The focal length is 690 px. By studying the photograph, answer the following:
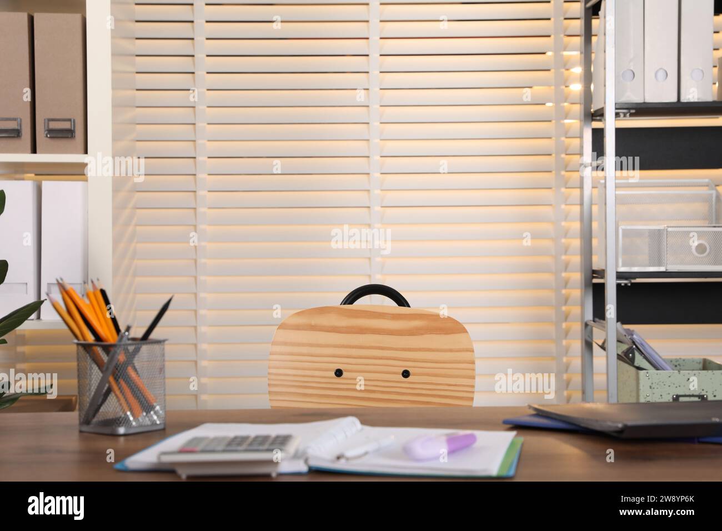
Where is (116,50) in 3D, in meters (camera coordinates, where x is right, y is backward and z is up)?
(-0.72, -2.03, 0.63)

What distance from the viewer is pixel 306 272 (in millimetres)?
2473

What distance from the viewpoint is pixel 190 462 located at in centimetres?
65

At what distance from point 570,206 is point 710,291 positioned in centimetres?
57

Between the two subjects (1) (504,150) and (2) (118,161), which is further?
(1) (504,150)

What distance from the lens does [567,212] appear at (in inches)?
97.3

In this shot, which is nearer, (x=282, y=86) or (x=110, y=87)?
(x=110, y=87)

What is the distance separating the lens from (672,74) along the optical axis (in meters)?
2.08

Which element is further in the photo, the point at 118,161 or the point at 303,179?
the point at 303,179

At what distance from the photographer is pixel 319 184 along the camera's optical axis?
8.12ft

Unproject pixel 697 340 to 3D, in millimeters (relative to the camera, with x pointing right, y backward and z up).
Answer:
(1201, -2469, -266)

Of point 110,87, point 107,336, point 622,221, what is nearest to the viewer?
point 107,336

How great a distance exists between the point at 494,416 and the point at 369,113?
5.50 feet

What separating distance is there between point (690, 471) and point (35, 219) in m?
1.65

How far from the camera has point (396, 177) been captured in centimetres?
249

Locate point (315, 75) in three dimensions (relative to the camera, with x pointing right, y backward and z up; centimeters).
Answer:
(-16, -247, 68)

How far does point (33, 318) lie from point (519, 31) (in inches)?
72.7

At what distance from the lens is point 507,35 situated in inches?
97.3

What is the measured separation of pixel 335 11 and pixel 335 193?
642 mm

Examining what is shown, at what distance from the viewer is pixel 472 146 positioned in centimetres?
249

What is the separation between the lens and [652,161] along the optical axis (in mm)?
2410

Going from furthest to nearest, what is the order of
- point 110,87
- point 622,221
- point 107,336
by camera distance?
point 622,221, point 110,87, point 107,336

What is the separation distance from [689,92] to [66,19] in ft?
5.84
